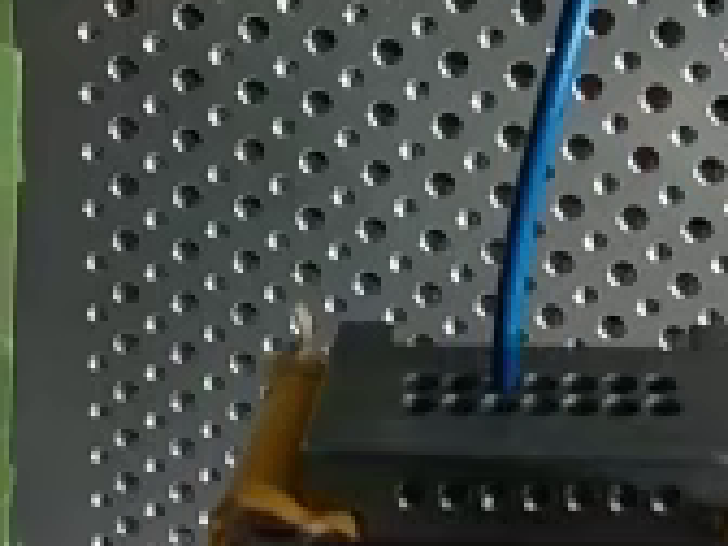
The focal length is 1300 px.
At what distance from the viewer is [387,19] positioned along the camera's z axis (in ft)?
1.24

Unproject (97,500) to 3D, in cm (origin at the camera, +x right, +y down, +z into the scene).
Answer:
(-9.6, 8.3, 49.8)

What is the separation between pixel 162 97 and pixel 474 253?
0.351 feet

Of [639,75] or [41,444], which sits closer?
[639,75]

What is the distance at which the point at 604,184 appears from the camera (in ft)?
1.28

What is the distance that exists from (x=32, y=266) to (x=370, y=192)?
0.12 m

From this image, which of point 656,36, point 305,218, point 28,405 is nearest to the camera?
point 656,36

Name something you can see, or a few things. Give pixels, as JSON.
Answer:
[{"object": "blue cable", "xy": [578, 28]}]

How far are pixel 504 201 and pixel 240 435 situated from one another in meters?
0.13

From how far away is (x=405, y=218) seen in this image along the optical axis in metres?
0.41

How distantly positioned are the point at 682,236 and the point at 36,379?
23.1 cm

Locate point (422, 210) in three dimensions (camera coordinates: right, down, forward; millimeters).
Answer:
(18, -20, 406)

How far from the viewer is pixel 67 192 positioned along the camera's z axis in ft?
1.42

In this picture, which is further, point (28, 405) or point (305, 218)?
point (28, 405)

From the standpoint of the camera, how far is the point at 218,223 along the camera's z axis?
1.399 ft

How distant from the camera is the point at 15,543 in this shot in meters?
0.52

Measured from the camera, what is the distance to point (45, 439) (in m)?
0.49

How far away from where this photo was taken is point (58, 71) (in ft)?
1.35
